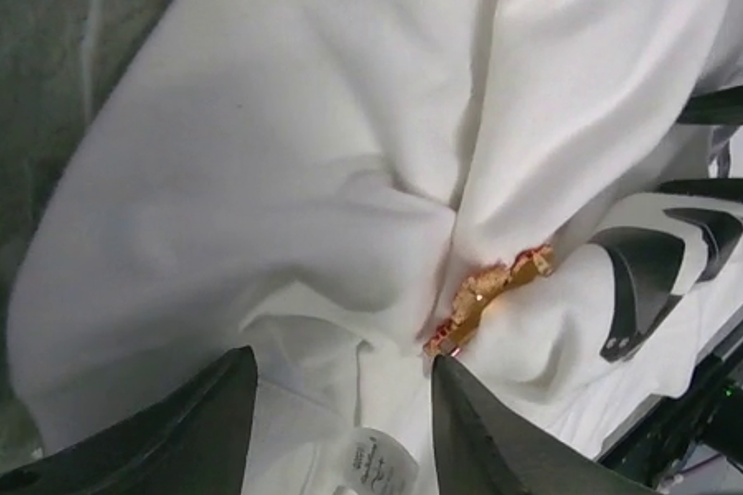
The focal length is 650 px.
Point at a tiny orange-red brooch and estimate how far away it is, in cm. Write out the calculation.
Location: (532, 263)
Edges: (423, 348), (544, 245)
Span in pixels = √((544 − 423)² + (348 − 245)²) = 159 px
True span ≈ 4.7 cm
Depth = focal length × true span ÷ span in pixels = 650 × 4.7 ÷ 159 = 19.2 cm
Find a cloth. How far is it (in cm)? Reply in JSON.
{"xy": [400, 86], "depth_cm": 15.7}
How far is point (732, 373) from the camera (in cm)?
59.8
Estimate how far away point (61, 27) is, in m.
0.11
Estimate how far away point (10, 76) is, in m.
0.11
